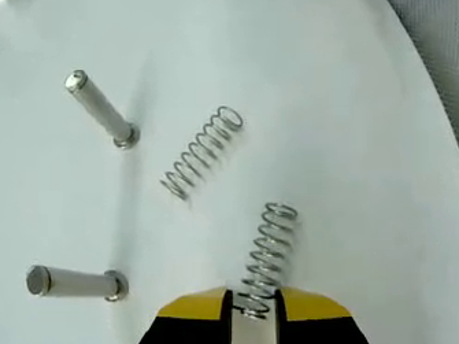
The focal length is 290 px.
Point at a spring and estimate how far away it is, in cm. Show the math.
Pixel: (200, 154)
Edges: (171, 192), (234, 111)
Span in the image = √((234 - 171)² + (192 - 111)²) = 103 px
True span ≈ 5.7 cm
Depth = focal length × true span / span in the image = 290 × 5.7 / 103 = 16.0 cm
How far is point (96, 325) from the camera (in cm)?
12.1
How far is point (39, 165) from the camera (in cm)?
16.3
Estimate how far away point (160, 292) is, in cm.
12.7
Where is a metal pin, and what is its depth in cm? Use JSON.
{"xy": [78, 84], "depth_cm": 10.9}
